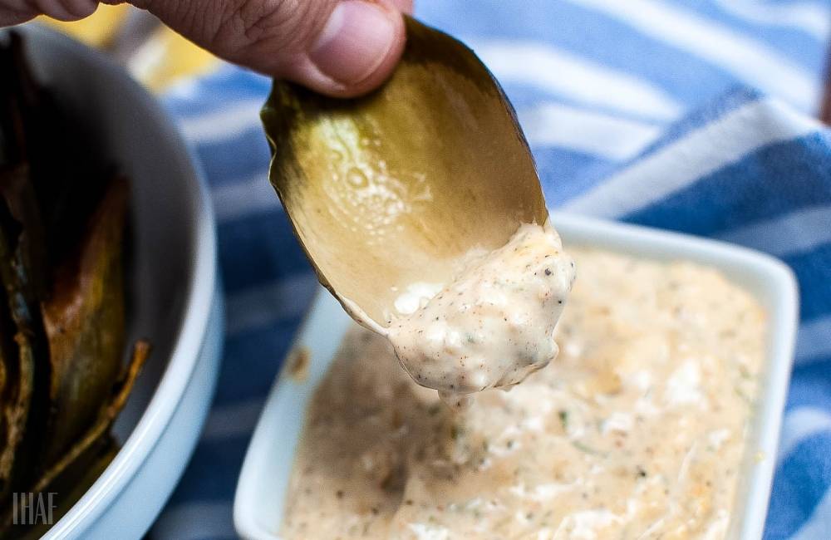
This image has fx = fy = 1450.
Operator: Find the distance between the artichoke leaf in bowl @ column 86, row 322 and the camera. Give it in mm. Return JSON.
Robot: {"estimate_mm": 338}
